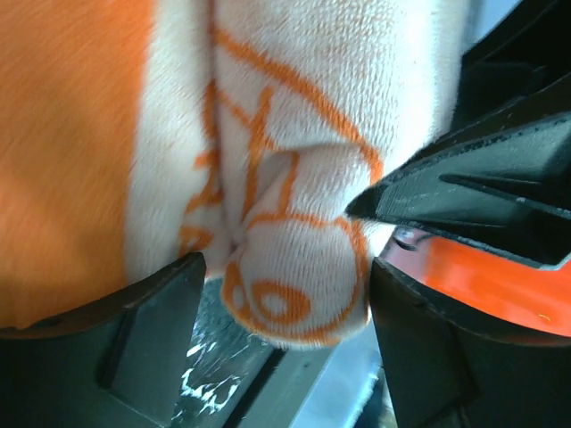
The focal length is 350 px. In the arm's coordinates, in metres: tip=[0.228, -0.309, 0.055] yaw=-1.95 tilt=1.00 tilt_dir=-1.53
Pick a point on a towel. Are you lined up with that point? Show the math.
Towel: pixel (171, 128)
Going straight down, the gripper lands at: (282, 262)
Error right in the image ≈ -0.022 m
Error up in the image ≈ 0.057 m
Image right, in the arm's axes = (cos(yaw), sin(yaw)) = (cos(-1.95), sin(-1.95)) = (-0.370, -0.929)
Image up, in the arm's axes = (-sin(yaw), cos(yaw)) = (0.929, -0.370)
Move = error right × image right + error up × image up = -0.022 × (-0.370, -0.929) + 0.057 × (0.929, -0.370) = (0.061, -0.001) m
Target = tip + move = (0.228, -0.309) + (0.061, -0.001) = (0.289, -0.310) m
Length of the move = √(0.061² + (-0.001)²) = 0.061 m
Lined up (within 0.02 m)? 0.061 ≥ 0.02, so no
